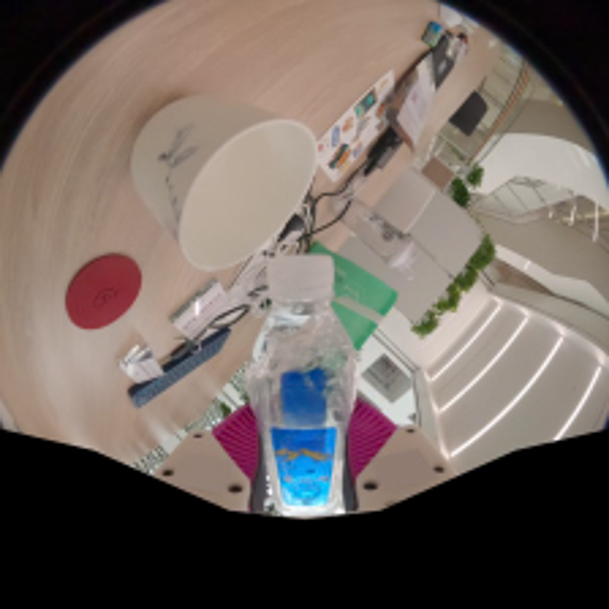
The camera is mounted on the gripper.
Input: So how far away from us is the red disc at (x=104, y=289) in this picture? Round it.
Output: 16 centimeters.
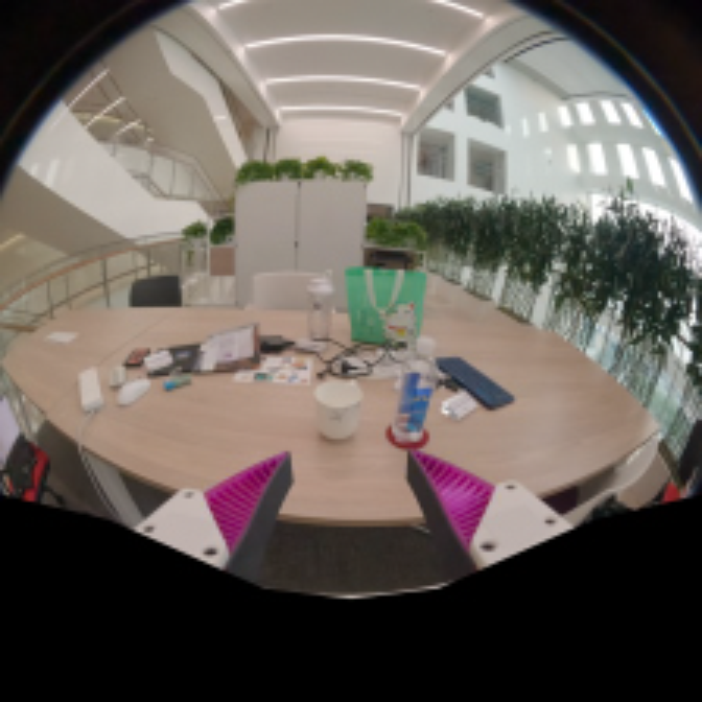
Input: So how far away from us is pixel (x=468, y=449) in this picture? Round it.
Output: 49 centimeters.
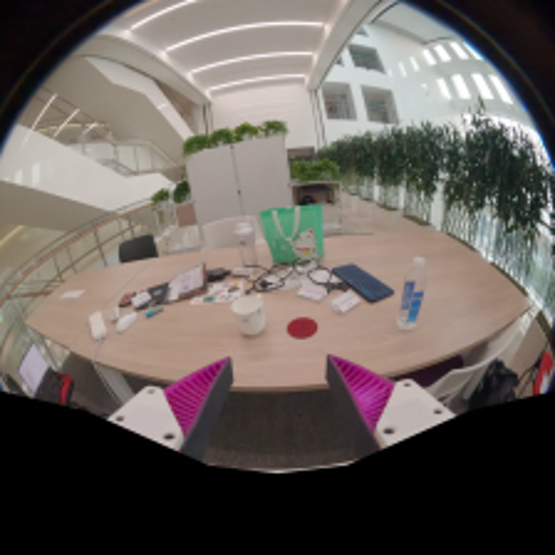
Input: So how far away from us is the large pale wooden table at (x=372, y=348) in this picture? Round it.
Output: 50 centimeters.
